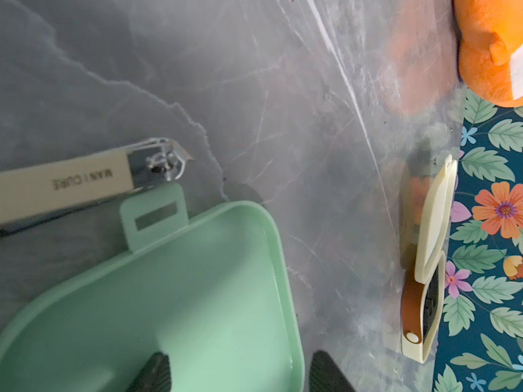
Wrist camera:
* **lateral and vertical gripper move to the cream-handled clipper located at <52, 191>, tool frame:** Left: 1.9 inches, then up: 2.2 inches
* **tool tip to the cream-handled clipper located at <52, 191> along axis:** 0.2 inches
